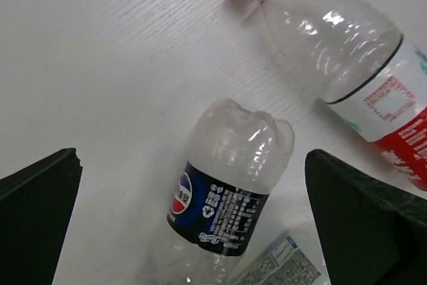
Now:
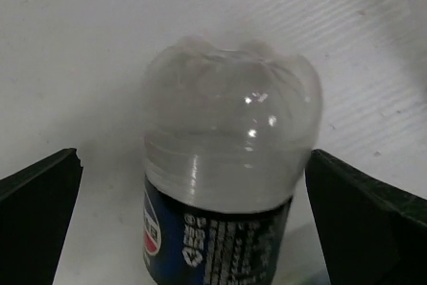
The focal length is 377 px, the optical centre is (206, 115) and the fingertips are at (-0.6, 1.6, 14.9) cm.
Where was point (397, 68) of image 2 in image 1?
[291, 98]
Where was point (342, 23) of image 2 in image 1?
[256, 75]
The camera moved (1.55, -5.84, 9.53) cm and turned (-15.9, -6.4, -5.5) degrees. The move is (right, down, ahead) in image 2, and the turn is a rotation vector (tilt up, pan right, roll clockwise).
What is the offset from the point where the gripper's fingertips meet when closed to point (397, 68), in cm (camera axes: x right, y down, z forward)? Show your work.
Same point in image 1: (291, 98)
Lens distortion: small
Without the rotation = (291, 98) rotated by (15.9, 6.4, 5.5) degrees = (349, -2)
Parallax in y = -2 - 68 = -70 px
Pixels from centre = -2 - 115 = -117 px
Depth = (focal length * move down - pixels from centre * move ahead) / parallax = (377 * (-5.84) - (-117) * 9.53) / (-70) = (-2201.68 - (-1115.01)) / (-70) = -1086.67 / (-70) = 15.5 cm
Right of the camera = (x - centre x) * depth / focal length = (397 - 206) * 15.5 / 377 = 7.9 cm
Down from the camera = (y - centre y) * depth / focal length = (68 - 115) * 15.5 / 377 = -1.9 cm
Offset = (right, down, depth) - fingertips = (7.9, -1.9, 15.5) - (-0.6, 1.6, 14.9) = (8.5, -3.5, 0.6) cm
Between the fingers? no
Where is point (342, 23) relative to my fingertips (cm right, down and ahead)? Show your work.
Same point in image 1: (256, 75)
Lens distortion: small
Without the rotation = (256, 75) rotated by (15.9, 6.4, 5.5) degrees = (314, -31)
Parallax in y = -31 - 23 = -54 px
Pixels from centre = -31 - 115 = -146 px
Depth = (focal length * move down - pixels from centre * move ahead) / parallax = (377 * (-5.84) - (-146) * 9.53) / (-54) = (-2201.68 - (-1391.38)) / (-54) = -810.3 / (-54) = 15.0 cm
Right of the camera = (x - centre x) * depth / focal length = (342 - 206) * 15.0 / 377 = 5.4 cm
Down from the camera = (y - centre y) * depth / focal length = (23 - 115) * 15.0 / 377 = -3.7 cm
Offset = (right, down, depth) - fingertips = (5.4, -3.7, 15.0) - (-0.6, 1.6, 14.9) = (6.0, -5.3, 0.1) cm
Between the fingers? no
